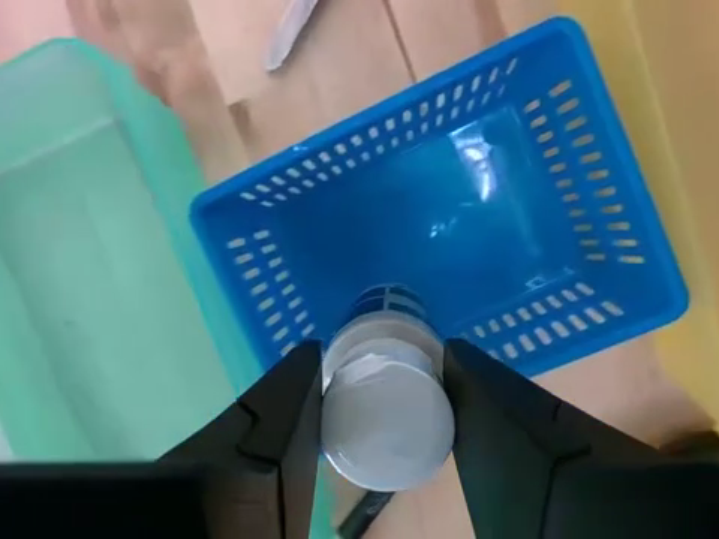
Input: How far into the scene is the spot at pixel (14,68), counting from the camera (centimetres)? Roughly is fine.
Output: 17 cm
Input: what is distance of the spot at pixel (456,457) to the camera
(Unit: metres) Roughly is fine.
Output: 0.09 m
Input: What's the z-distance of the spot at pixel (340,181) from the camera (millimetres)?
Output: 226 mm
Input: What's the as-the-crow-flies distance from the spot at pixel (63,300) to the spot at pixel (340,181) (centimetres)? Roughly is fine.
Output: 16 cm
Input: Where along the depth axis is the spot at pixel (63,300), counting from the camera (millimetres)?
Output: 251 mm
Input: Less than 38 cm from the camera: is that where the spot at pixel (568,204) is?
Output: yes
